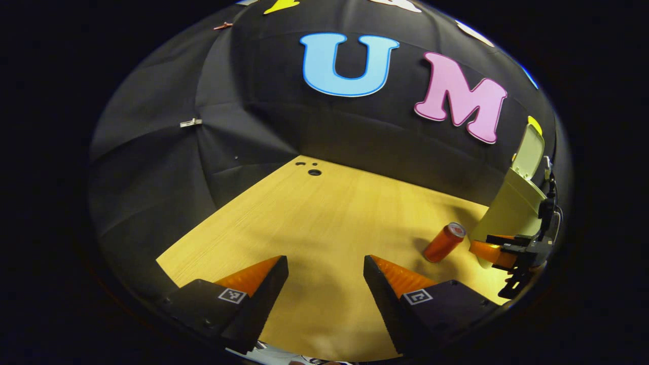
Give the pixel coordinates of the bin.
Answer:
[511, 207]

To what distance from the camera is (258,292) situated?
83 mm

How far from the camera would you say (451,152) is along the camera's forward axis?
45.9 centimetres

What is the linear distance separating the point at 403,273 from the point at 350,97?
0.57 metres

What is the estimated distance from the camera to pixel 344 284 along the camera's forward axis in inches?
10.24

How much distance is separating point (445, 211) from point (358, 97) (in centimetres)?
57.0

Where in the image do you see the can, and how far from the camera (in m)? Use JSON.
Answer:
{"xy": [444, 243], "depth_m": 0.266}

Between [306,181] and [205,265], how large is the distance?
0.44 metres

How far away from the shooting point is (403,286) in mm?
85

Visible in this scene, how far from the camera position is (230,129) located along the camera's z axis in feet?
1.88

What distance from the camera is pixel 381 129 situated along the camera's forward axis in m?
0.52

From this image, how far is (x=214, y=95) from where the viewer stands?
17.62 inches

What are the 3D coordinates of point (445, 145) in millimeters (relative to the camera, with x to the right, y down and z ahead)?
(441, -179, 454)

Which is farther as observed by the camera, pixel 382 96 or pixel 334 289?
pixel 382 96

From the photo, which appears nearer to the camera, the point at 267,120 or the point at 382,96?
the point at 382,96

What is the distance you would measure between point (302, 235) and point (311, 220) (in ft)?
0.20

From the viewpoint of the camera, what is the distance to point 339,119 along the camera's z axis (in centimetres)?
54.7

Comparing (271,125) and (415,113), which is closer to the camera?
(415,113)

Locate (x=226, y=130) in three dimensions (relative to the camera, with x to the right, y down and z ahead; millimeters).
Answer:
(-419, -281, 564)
